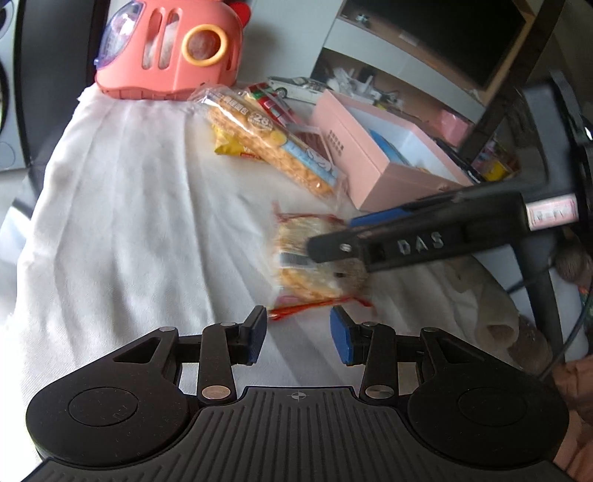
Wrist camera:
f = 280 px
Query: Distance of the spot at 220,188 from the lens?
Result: 24.5cm
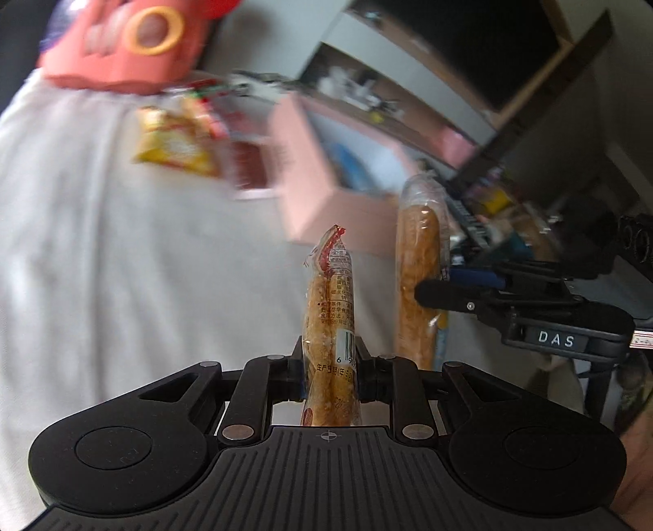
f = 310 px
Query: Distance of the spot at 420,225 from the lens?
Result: 20.1cm
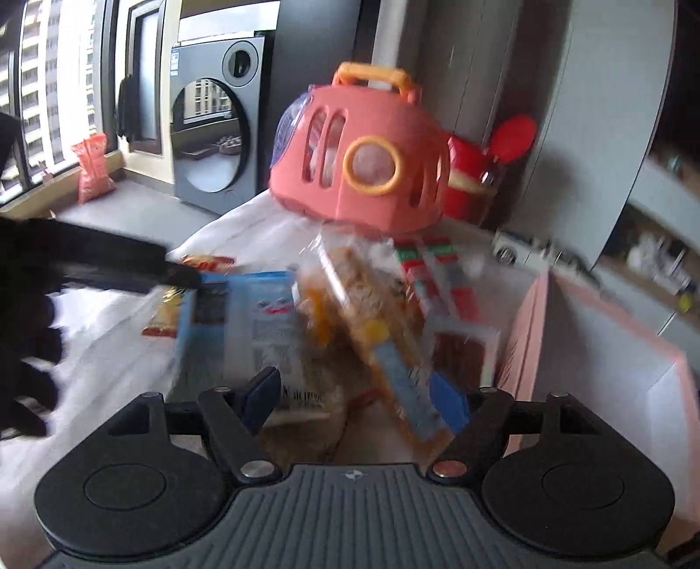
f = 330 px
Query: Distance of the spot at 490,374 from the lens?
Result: 22.2cm
